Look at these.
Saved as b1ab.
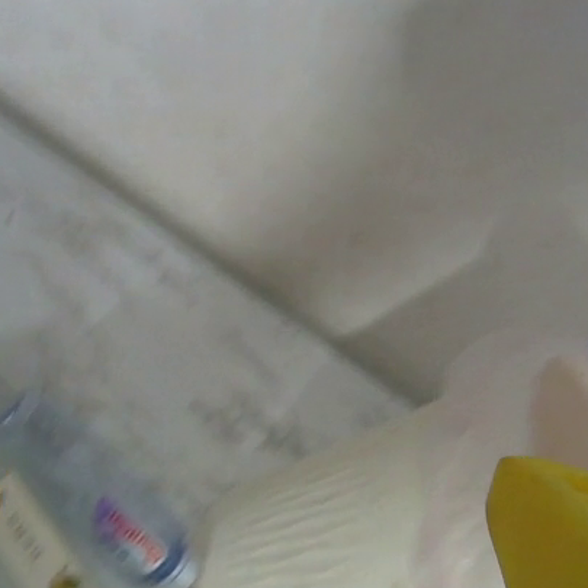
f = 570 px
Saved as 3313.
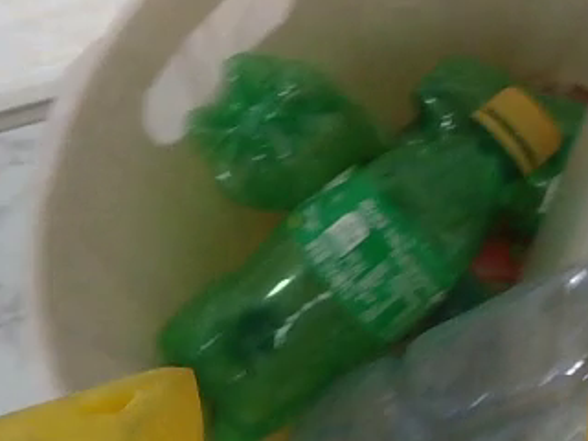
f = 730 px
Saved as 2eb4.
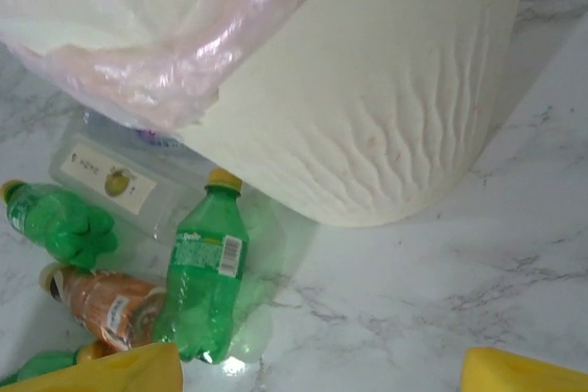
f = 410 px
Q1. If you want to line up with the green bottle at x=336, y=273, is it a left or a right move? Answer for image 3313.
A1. left

